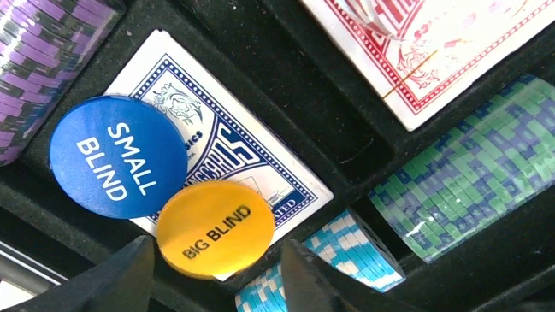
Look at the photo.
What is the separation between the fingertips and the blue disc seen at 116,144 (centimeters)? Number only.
5.5
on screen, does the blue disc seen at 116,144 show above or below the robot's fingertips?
above
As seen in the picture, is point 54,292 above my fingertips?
no
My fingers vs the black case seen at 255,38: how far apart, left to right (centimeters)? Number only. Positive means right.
1.4
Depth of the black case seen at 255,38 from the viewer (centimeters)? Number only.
13.4
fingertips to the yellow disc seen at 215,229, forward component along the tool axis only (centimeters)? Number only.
0.6
